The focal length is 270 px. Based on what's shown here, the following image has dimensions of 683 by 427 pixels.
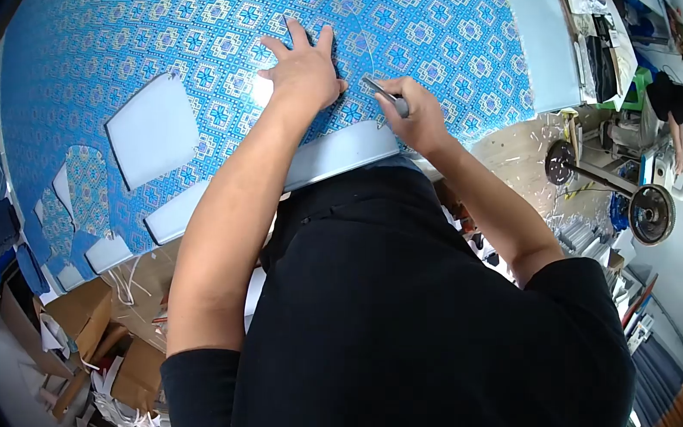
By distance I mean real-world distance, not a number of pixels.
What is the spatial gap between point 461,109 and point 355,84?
0.195m

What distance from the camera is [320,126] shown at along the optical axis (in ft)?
1.350

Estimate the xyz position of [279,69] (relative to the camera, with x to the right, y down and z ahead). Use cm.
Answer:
(-8.2, -18.2, 29.6)

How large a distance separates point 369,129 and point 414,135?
0.283 ft

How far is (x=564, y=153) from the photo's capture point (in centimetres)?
133.7

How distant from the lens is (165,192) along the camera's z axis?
16.76 inches

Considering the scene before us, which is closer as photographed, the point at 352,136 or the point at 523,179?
the point at 352,136

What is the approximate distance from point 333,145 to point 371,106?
3.54 inches

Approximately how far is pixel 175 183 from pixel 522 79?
0.702 m

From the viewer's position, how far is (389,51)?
365mm

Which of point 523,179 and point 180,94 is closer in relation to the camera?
point 180,94

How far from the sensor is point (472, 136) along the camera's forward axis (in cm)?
44.8

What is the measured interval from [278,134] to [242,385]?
0.762 ft

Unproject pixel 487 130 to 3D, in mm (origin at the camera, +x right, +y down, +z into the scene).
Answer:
(281, -163, 440)

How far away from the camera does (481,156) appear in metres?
1.357

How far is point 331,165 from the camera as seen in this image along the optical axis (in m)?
0.437

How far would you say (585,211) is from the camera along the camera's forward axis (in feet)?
5.359

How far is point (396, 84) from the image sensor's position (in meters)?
0.321

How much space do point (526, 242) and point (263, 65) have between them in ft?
1.584

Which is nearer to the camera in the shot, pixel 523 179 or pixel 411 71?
pixel 411 71

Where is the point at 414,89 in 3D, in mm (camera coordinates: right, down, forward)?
(95, -165, 316)
